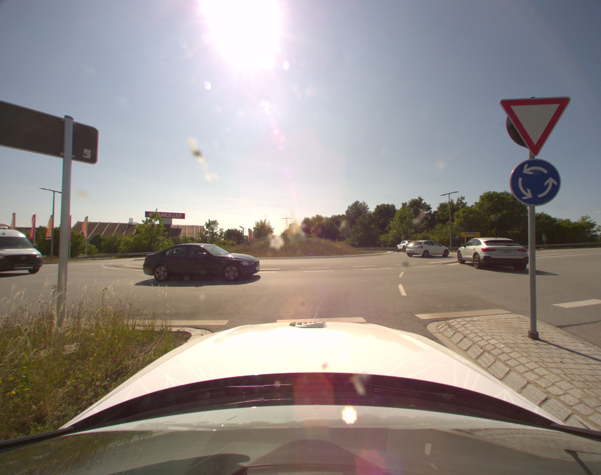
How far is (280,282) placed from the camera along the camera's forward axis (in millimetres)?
7883

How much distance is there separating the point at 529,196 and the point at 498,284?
5556 mm

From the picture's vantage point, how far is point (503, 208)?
51.4m

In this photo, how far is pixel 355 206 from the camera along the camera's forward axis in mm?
73824

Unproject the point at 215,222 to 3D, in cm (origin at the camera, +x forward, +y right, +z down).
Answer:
(6182, -2446, -382)

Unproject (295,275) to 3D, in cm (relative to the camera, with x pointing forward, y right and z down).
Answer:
(934, -41, 163)

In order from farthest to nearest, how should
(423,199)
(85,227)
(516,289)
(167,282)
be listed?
(423,199) → (85,227) → (167,282) → (516,289)

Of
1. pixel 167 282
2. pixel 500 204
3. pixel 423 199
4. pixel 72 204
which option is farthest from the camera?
pixel 423 199

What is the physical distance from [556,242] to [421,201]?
91.6ft

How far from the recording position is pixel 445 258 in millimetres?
16744

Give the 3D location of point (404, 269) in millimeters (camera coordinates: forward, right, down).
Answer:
(10947, 4845, 1585)

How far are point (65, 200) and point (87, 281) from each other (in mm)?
8989

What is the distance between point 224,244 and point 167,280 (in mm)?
56528

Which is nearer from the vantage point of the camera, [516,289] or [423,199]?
[516,289]

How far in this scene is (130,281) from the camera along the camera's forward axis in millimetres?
8985

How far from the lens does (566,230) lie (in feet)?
145

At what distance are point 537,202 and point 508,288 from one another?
5005 mm

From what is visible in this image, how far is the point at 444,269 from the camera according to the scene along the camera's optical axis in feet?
34.9

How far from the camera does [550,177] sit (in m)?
2.87

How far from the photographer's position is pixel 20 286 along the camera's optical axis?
27.9 ft

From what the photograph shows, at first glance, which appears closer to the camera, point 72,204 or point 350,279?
point 72,204

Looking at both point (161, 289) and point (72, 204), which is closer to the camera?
point (72, 204)

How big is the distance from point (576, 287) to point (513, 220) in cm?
5794
